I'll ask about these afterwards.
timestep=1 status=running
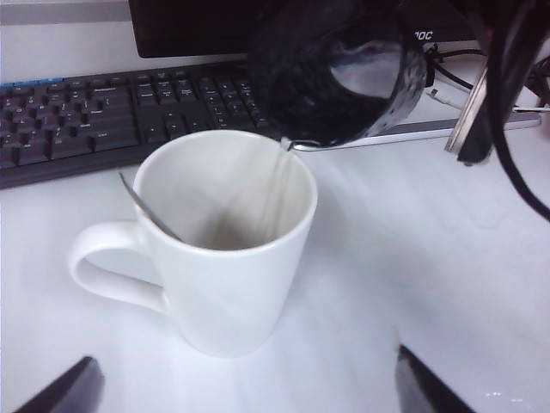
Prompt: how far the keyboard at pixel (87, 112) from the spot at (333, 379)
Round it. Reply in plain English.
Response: Estimated: 0.31 metres.

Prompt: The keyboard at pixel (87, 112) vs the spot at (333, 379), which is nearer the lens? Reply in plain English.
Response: Going with the spot at (333, 379).

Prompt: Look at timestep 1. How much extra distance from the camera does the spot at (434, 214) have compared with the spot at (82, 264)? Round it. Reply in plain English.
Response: by 0.16 metres

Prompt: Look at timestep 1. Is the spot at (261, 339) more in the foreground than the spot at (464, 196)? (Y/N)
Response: Y.

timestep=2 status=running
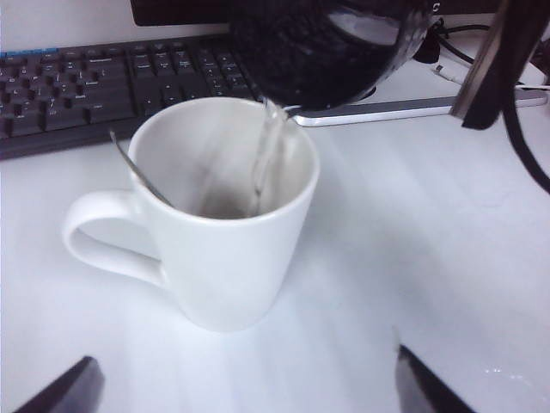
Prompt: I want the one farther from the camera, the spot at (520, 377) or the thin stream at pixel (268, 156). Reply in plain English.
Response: That would be the spot at (520, 377).

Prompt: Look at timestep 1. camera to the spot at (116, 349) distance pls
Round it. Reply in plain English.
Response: The depth is 0.25 metres.

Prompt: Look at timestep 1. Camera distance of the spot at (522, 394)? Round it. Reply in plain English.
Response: The depth is 0.25 metres.

